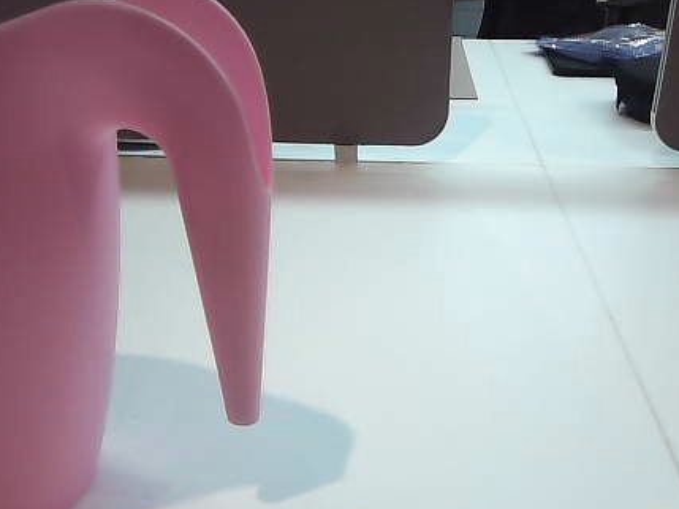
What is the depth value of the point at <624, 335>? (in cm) Maybe 44cm.
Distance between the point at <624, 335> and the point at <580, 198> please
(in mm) The distance is about 234mm.
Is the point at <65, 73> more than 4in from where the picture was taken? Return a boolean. True
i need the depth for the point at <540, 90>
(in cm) 102cm, roughly.
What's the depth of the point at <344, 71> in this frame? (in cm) That's 70cm.
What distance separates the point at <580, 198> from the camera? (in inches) About 26in.
